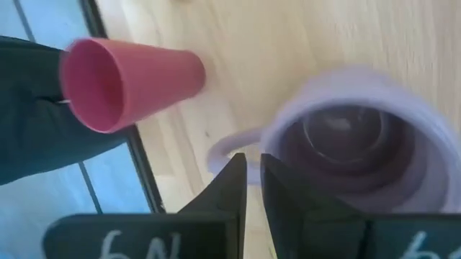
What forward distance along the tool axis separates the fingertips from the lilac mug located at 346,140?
Approx. 3.4 inches.
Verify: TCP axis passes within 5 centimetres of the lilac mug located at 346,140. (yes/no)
No.
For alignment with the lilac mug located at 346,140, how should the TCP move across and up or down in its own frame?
3.5 inches to the right, 0.9 inches down.
